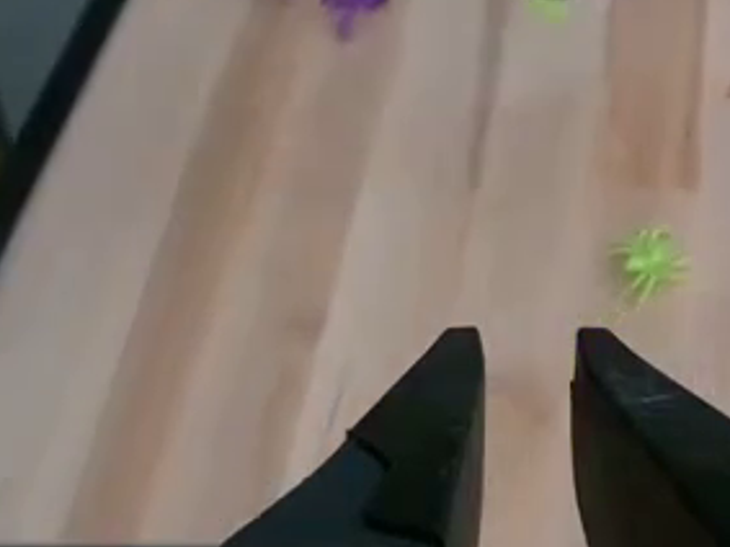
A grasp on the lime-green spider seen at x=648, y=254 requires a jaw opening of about 2.4 centimeters.
